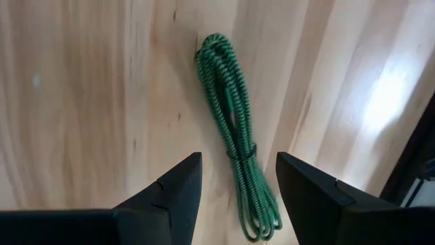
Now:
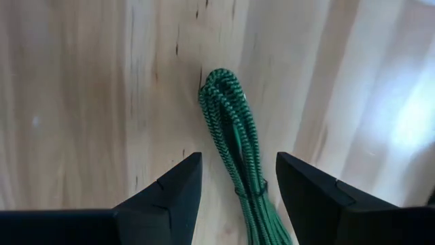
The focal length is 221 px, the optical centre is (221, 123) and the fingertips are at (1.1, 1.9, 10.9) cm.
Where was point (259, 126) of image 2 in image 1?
[250, 89]
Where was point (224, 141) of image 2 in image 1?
[218, 103]
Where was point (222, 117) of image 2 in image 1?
[217, 78]
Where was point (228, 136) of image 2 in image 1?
[221, 97]
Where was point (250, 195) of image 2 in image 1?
[240, 157]
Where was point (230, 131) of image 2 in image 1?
[222, 93]
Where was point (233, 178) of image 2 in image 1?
[225, 141]
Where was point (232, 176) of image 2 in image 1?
[224, 139]
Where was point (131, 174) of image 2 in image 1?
[129, 137]
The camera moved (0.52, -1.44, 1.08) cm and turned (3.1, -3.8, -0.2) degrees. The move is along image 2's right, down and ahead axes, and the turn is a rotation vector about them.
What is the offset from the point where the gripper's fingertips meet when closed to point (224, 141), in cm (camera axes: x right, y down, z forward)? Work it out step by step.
Same point in image 1: (218, 103)
Lens distortion: small
Without the rotation = (218, 103) rotated by (-3.1, 3.8, 0.2) degrees = (233, 115)
Parallax in y = 115 − 141 = -26 px
Pixels from centre = 115 − 123 = -8 px
Depth = (focal length × move down − pixels from centre × move ahead) ÷ parallax = (221 × (-1.44) − (-8) × 1.08) ÷ (-26) = (-318.24 − (-8.64)) ÷ (-26) = -309.6 ÷ (-26) = 11.9 cm
Right of the camera = (x − centre x) × depth ÷ focal length = (224 − 221) × 11.9 ÷ 221 = 0.2 cm
Down from the camera = (y − centre y) × depth ÷ focal length = (141 − 123) × 11.9 ÷ 221 = 1.0 cm
Offset = (right, down, depth) − fingertips = (0.2, 1.0, 11.9) − (1.1, 1.9, 10.9) = (-0.9, -0.9, 1.0) cm
Between the fingers? maybe
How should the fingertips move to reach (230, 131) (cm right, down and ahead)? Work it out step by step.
Same point in image 1: (222, 93)
Lens distortion: small
Without the rotation = (222, 93) rotated by (-3.1, 3.8, 0.2) degrees = (237, 105)
Parallax in y = 105 − 131 = -26 px
Pixels from centre = 105 − 123 = -18 px
Depth = (focal length × move down − pixels from centre × move ahead) ÷ parallax = (221 × (-1.44) − (-18) × 1.08) ÷ (-26) = (-318.24 − (-19.44)) ÷ (-26) = -298.8 ÷ (-26) = 11.5 cm
Right of the camera = (x − centre x) × depth ÷ focal length = (230 − 221) × 11.5 ÷ 221 = 0.5 cm
Down from the camera = (y − centre y) × depth ÷ focal length = (131 − 123) × 11.5 ÷ 221 = 0.4 cm
Offset = (right, down, depth) − fingertips = (0.5, 0.4, 11.5) − (1.1, 1.9, 10.9) = (-0.6, -1.5, 0.6) cm
Between the fingers? maybe
